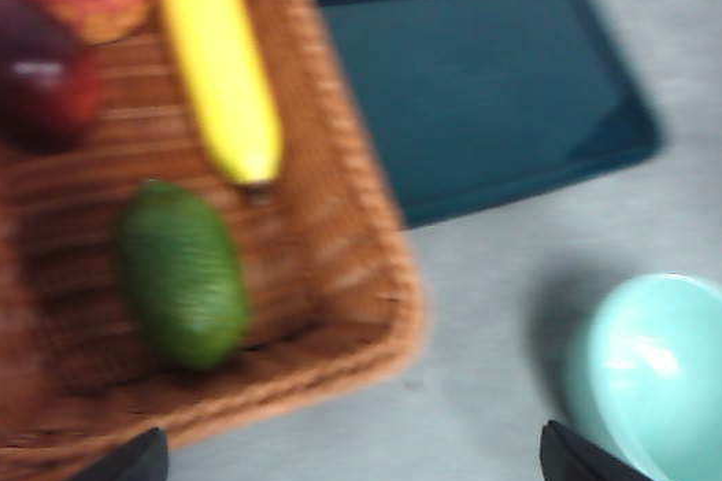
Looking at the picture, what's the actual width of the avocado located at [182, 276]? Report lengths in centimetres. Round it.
It's about 5 cm across.
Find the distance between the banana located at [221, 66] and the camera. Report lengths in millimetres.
Approximately 303 mm.
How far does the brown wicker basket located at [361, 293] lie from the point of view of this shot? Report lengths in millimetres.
About 303 mm.
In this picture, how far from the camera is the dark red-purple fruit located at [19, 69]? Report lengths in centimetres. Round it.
I'd estimate 25 cm.
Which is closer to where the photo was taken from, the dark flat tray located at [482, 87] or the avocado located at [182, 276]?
The avocado is closer.
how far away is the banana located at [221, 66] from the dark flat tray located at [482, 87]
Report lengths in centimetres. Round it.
approx 18 cm
